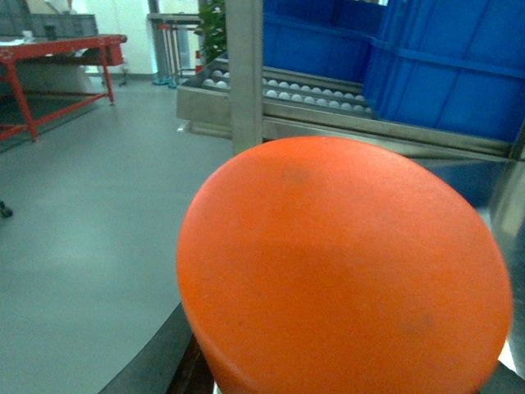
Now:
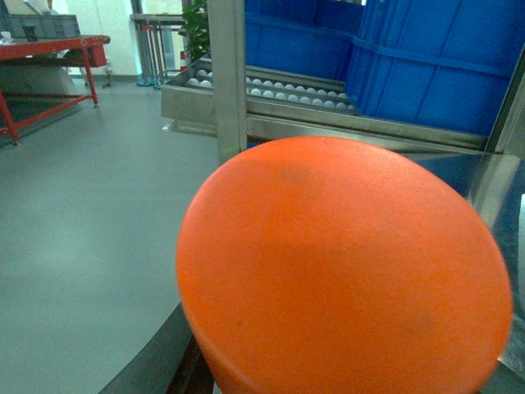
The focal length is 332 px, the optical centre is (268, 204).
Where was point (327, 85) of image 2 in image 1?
[345, 87]
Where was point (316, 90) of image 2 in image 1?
[332, 92]
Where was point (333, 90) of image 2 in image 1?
[350, 92]
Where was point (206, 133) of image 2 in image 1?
[221, 135]
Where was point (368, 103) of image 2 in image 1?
[387, 106]
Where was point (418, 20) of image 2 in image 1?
[442, 21]
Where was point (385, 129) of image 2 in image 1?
[404, 133]
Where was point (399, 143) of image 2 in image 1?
[418, 148]
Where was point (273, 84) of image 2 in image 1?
[289, 85]
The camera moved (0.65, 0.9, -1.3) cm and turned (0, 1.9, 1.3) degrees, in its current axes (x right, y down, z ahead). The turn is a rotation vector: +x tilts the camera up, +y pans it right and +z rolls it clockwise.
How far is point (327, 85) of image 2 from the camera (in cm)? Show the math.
Same point in image 1: (345, 87)
Lens distortion: small
With the camera's turn undone = (345, 87) rotated by (0, -1.9, -1.3) degrees = (331, 86)
Disparity in x = 331 - 327 = 4 px, too small to triangulate
Depth by eye ≈ 115.1 cm
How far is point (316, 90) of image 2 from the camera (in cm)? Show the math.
Same point in image 1: (332, 92)
Lens distortion: small
With the camera's turn undone = (332, 92) rotated by (0, -1.9, -1.3) degrees = (318, 91)
Disparity in x = 318 - 316 = 2 px, too small to triangulate
Depth by eye ≈ 113.7 cm
